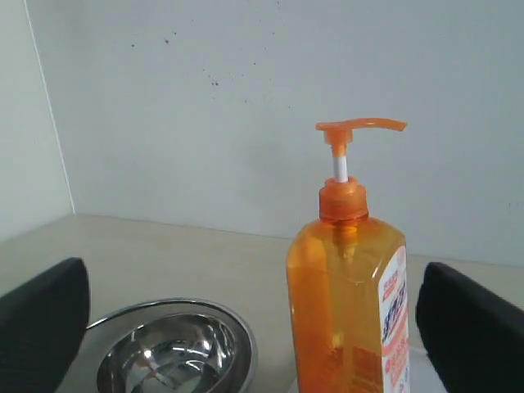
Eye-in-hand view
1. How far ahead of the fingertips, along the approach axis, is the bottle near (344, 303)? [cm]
13.3
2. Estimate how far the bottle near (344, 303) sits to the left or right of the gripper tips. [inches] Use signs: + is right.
2.4
